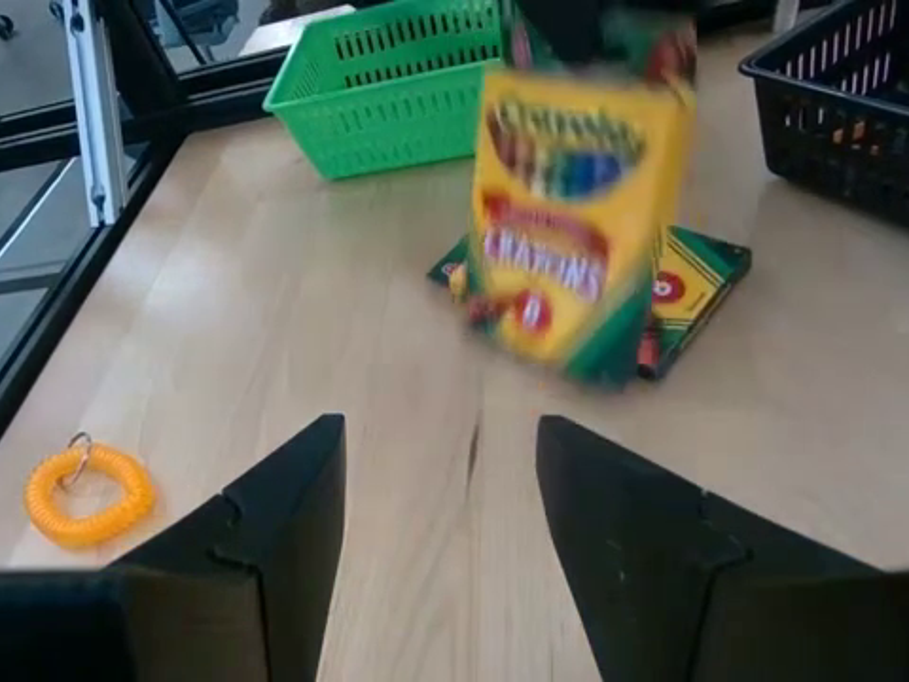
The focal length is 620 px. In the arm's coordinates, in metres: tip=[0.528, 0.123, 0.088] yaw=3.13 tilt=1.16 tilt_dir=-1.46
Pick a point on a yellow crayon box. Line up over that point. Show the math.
Yellow crayon box: at (574, 209)
Spot straight below the gripper: (522, 633)
Offset right in the picture ≈ 0.041 m
Offset up in the picture ≈ 0.107 m
Picture right, in the arm's axes = (cos(yaw), sin(yaw)) = (cos(3.13), sin(3.13)) = (-1.000, 0.012)
Picture up, in the arm's axes = (-sin(yaw), cos(yaw)) = (-0.012, -1.000)
Move = offset right * picture right + offset up * picture up = 0.041 * (-1.000, 0.012) + 0.107 * (-0.012, -1.000) = (-0.042, -0.107) m
Goal = tip + move = (0.528, 0.123) + (-0.042, -0.107) = (0.486, 0.016) m
Length of the move = sqrt((-0.042)^2 + (-0.107)^2) = 0.115 m
Lined up before moving (within 0.02 m)? 0.115 >= 0.02, so no
